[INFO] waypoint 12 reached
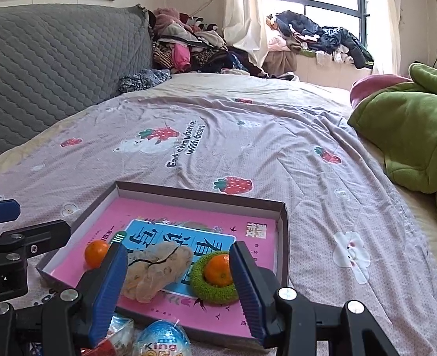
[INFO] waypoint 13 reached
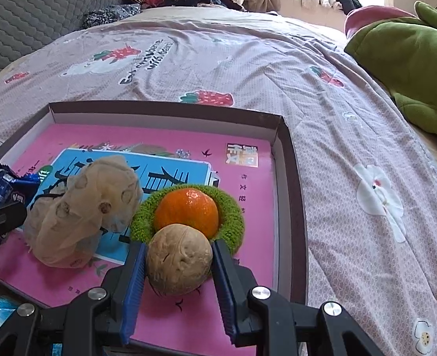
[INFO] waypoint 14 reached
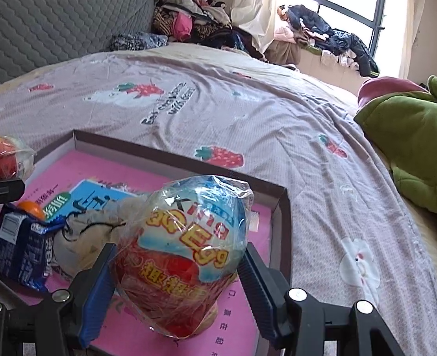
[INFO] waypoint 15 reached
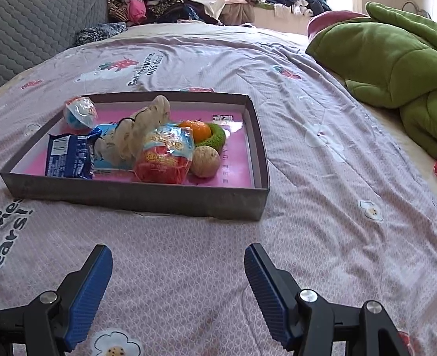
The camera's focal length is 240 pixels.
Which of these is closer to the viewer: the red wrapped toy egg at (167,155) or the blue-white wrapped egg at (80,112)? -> red wrapped toy egg
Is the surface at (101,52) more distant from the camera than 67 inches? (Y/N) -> N
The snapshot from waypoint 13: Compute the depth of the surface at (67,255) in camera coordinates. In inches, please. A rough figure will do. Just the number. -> 5
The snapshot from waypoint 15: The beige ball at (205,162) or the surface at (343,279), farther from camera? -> beige ball at (205,162)
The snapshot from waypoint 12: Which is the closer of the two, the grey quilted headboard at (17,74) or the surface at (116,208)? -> surface at (116,208)
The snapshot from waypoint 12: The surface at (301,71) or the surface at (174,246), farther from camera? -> surface at (301,71)
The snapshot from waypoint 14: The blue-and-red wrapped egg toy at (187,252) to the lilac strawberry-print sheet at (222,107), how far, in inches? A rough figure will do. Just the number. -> 18
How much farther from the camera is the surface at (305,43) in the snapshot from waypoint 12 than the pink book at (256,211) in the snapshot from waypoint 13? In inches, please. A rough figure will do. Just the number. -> 85
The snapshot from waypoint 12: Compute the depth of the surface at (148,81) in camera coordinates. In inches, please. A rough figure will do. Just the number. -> 50
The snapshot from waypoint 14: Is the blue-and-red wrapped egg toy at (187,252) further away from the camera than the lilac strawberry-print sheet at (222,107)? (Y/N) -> N
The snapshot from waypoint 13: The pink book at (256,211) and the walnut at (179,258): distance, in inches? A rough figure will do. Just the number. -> 4
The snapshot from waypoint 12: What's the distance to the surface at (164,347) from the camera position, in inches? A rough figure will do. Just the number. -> 6
